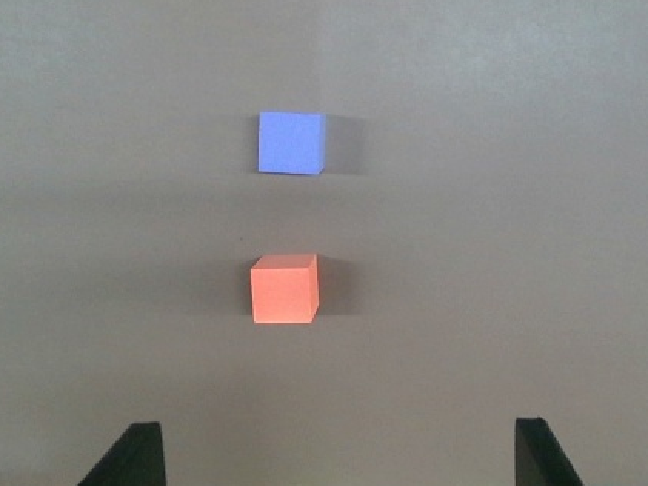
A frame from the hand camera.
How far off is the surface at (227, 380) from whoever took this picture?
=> Its depth is about 73.6 cm.
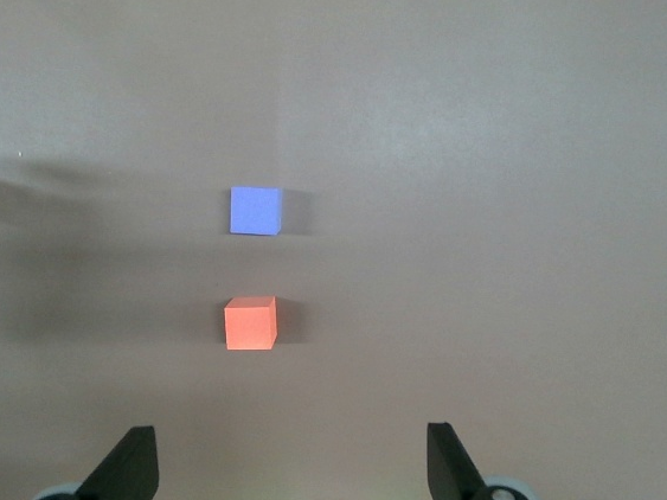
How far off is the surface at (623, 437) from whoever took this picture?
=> Its depth is about 70.0 cm.
